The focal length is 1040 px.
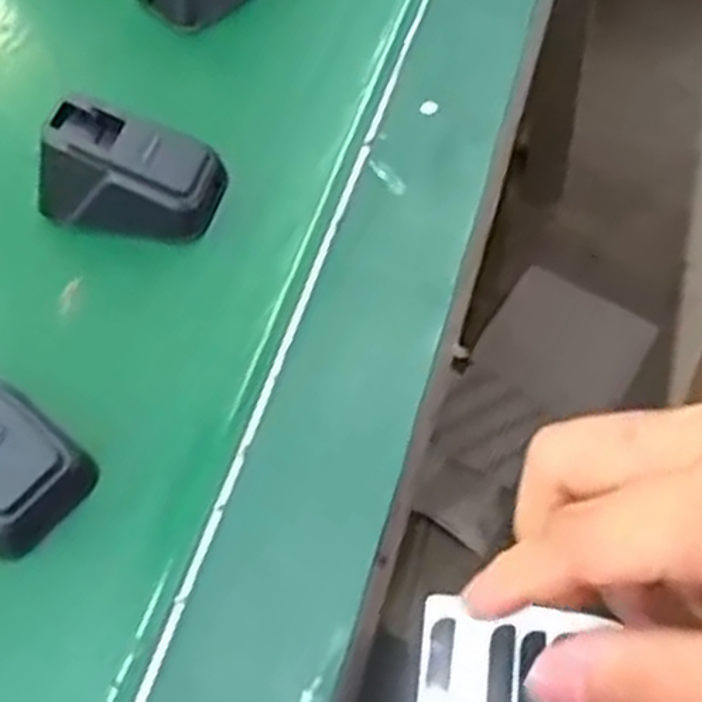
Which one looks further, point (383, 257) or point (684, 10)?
point (684, 10)

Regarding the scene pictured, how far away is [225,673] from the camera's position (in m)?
0.313

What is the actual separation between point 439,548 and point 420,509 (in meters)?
0.050

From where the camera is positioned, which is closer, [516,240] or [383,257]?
[383,257]

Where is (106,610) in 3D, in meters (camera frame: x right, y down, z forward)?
(-0.081, 0.086, 0.365)

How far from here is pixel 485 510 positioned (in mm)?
1104

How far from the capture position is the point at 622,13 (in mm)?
1290

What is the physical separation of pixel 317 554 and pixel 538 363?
2.776 ft

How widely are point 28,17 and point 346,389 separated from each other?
3.295 ft

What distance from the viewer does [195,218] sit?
40.3 cm

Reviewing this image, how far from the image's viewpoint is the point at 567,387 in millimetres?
1152

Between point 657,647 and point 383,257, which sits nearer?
point 657,647

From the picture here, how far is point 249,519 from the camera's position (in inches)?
13.68

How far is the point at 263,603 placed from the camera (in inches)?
12.89

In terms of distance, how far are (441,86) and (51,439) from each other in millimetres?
216

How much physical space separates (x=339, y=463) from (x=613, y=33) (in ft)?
3.540

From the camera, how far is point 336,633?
0.319 m

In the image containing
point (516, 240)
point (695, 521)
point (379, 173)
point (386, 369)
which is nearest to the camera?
point (695, 521)

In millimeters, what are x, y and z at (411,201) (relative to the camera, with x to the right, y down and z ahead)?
(24, -59, 406)

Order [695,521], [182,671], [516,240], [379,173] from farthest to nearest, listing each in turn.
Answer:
[516,240] → [379,173] → [182,671] → [695,521]

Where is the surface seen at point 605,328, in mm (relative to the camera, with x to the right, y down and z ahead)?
(287, -26, 1172)

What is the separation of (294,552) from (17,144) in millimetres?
1070

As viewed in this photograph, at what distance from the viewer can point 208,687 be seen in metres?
0.310
